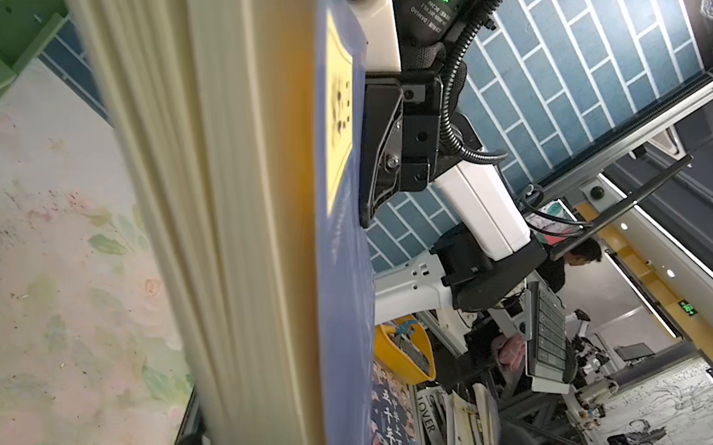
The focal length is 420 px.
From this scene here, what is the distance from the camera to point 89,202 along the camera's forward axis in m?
0.568

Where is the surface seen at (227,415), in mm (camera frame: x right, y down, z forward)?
(-21, 29, 70)

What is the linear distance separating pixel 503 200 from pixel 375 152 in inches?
7.92

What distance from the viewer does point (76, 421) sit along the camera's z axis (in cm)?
42.3

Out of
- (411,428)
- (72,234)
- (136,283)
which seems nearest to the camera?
(72,234)

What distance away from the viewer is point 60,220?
1.699ft

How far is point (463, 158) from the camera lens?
13.22 inches

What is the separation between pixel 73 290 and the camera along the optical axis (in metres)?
0.486

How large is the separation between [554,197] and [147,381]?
724 mm

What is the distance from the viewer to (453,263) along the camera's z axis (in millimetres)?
515

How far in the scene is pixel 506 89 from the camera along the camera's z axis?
0.732m

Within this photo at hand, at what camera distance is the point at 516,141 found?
78.5 centimetres

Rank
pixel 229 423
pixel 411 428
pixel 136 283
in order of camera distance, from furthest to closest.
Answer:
1. pixel 411 428
2. pixel 136 283
3. pixel 229 423

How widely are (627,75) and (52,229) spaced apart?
0.896 m

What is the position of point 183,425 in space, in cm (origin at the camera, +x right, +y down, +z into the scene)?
(-20.7, 22.5, 51.6)

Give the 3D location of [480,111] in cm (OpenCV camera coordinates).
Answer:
(22.0, -18.3, 75.2)

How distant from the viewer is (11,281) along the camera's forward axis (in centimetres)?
43.7

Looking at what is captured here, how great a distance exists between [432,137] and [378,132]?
3.6 cm

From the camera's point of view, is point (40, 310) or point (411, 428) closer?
point (40, 310)

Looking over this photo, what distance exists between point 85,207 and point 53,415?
0.250 meters

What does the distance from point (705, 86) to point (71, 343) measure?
39.18 inches

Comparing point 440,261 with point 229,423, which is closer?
point 229,423
